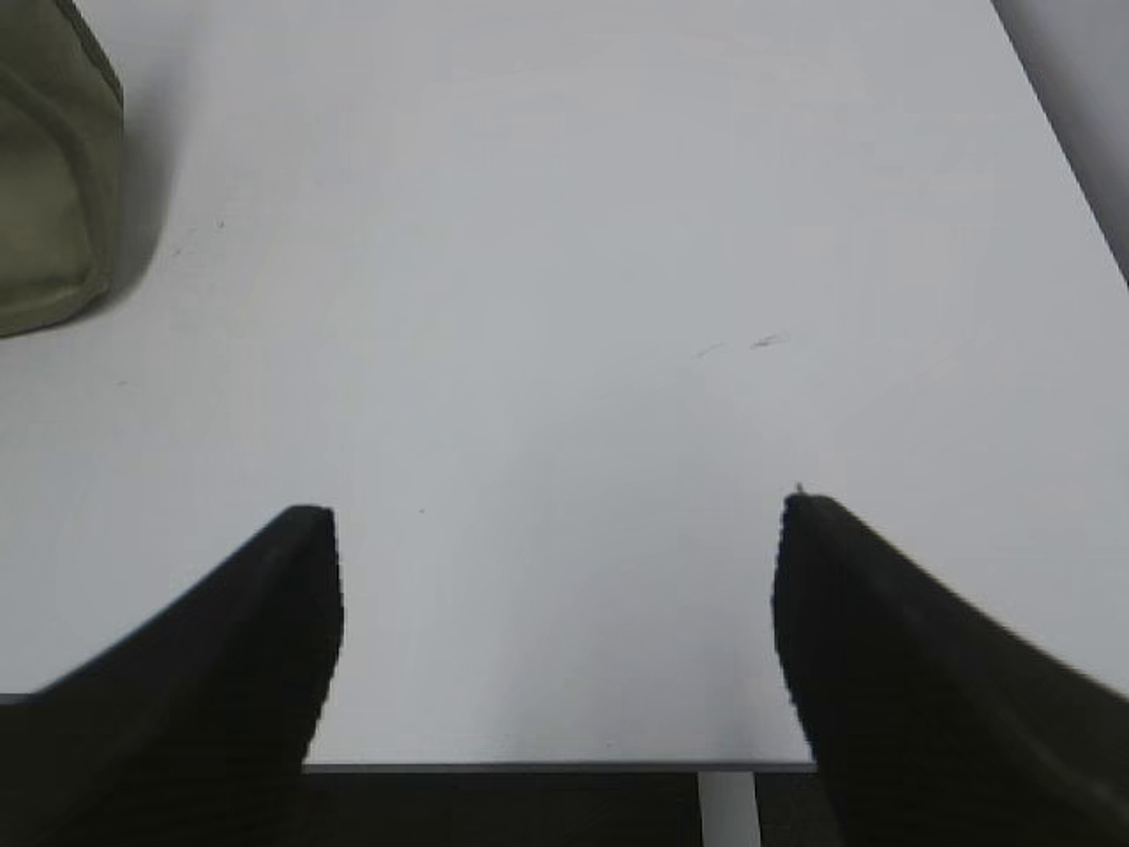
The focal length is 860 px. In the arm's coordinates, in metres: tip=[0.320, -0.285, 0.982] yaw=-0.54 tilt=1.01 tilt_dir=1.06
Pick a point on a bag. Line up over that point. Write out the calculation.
Bag: pixel (60, 89)
Where the gripper would land: (576, 805)
Gap right in the picture ≈ -0.197 m
Gap up in the picture ≈ 0.248 m
Picture right, in the arm's axes = (cos(yaw), sin(yaw)) = (cos(-0.54), sin(-0.54)) = (0.858, -0.514)
Picture up, in the arm's axes = (-sin(yaw), cos(yaw)) = (0.514, 0.858)
Move = gap right × picture right + gap up × picture up = -0.197 × (0.858, -0.514) + 0.248 × (0.514, 0.858) = (-0.042, 0.314) m
Goal = tip + move = (0.320, -0.285) + (-0.042, 0.314) = (0.278, 0.029) m
Length of the move = √((-0.042)² + 0.314²) = 0.317 m
Already lined up (within 0.02 m)? 0.317 ≥ 0.02, so no
